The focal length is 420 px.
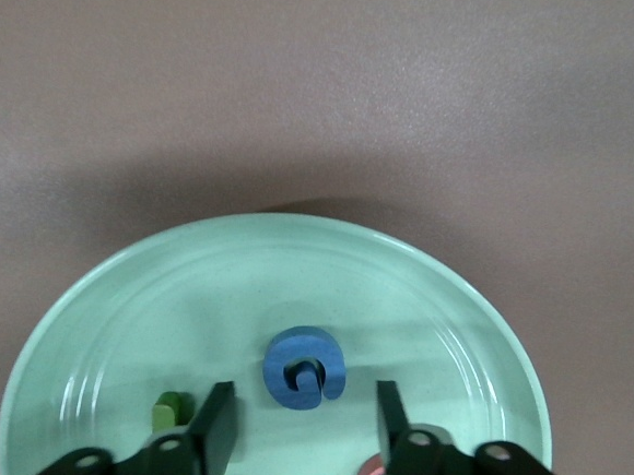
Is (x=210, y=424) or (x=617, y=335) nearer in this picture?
(x=210, y=424)

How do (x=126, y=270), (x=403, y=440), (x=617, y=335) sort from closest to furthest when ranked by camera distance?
(x=403, y=440) < (x=126, y=270) < (x=617, y=335)

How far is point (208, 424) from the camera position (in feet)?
0.412

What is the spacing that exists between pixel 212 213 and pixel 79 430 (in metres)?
0.103

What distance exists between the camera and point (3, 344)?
0.172m

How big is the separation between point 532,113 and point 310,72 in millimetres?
80

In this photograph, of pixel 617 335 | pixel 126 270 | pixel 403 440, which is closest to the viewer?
pixel 403 440

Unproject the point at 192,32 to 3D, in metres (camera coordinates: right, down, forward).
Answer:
(-0.042, -0.070, 0.147)

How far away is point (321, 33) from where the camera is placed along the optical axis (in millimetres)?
146

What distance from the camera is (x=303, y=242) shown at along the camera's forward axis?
0.149 metres

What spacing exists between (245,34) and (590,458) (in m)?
0.220

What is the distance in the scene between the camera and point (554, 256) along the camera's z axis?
158 mm

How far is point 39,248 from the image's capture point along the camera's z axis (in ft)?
0.538

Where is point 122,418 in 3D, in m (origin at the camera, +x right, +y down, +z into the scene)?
(-0.079, 0.074, 0.172)

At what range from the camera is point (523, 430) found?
152 mm

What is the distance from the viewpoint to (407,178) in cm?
15.4

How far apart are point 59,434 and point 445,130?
0.185 metres

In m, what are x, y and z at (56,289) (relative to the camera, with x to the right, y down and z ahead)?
(-0.102, 0.021, 0.167)

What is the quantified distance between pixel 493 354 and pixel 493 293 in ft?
0.083

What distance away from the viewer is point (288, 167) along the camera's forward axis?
0.155m

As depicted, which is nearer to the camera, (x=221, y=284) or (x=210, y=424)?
(x=210, y=424)

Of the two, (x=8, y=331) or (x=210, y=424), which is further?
(x=8, y=331)

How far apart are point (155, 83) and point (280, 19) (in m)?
0.049
